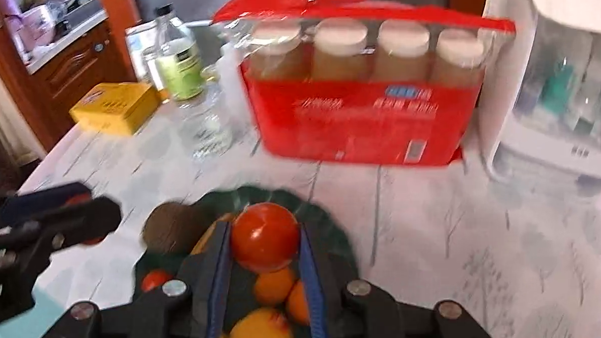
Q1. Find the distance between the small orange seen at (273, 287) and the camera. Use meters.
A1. The small orange seen at (273, 287) sits about 0.267 m away.

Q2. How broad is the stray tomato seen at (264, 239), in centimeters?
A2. About 2.5 cm.

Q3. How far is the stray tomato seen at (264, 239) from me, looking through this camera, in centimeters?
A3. 10.4 cm, roughly.

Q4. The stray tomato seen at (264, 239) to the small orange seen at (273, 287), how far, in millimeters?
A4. Looks like 190 mm.

